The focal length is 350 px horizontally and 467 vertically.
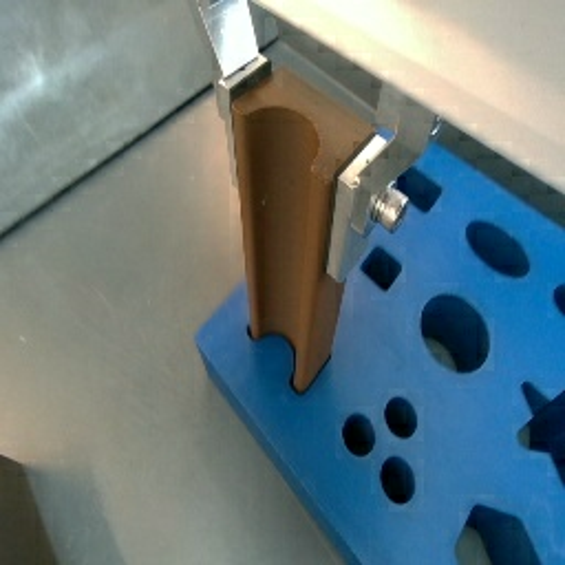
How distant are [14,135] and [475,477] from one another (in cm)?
42.9

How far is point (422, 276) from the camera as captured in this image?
232 mm

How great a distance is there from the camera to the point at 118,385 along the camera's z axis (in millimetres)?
260

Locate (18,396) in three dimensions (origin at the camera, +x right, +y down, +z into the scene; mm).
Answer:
(-195, 65, 258)

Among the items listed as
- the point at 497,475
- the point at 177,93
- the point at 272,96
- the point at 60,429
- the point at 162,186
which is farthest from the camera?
the point at 177,93

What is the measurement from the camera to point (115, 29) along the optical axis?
36.4cm

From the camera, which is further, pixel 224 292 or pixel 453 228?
pixel 224 292

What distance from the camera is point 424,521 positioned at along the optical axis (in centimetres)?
17.2

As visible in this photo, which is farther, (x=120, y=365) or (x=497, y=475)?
(x=120, y=365)

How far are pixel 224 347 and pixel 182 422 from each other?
0.065 meters

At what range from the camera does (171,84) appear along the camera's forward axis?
39.0 cm

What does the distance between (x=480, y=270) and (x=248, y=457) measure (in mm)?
185

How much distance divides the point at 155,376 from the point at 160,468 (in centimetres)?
5.2

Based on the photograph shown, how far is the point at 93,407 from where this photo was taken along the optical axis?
25.3 centimetres

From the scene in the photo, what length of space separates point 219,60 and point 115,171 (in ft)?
0.933

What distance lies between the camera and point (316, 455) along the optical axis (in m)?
0.187

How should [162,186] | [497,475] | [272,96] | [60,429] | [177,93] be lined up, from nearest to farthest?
1. [272,96]
2. [497,475]
3. [60,429]
4. [162,186]
5. [177,93]

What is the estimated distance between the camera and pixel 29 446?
24.2 cm

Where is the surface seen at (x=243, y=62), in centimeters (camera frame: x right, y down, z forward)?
(-1.2, -5.9, 12.3)

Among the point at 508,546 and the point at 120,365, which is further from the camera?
the point at 120,365

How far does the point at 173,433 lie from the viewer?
0.243 meters

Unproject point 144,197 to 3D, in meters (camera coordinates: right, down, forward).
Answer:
(-0.130, -0.063, 0.340)

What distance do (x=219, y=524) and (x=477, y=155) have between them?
1.058 ft
